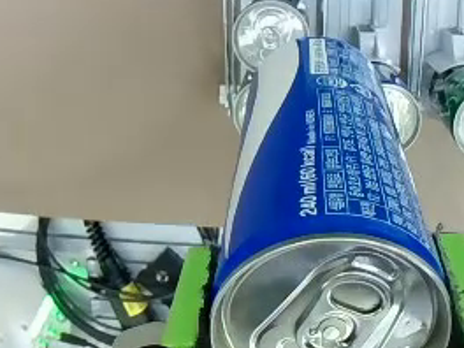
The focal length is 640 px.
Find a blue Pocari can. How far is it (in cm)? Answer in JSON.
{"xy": [329, 308], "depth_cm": 12.1}
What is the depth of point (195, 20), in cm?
54.8
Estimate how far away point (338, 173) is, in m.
0.140
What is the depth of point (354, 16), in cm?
53.5
